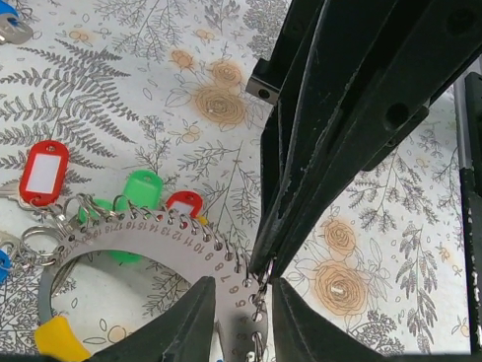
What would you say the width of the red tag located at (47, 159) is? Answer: 2.3cm or so.
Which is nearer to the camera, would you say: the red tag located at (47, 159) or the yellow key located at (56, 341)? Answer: The yellow key.
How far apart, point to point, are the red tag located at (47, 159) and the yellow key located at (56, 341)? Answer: approx 11.5cm
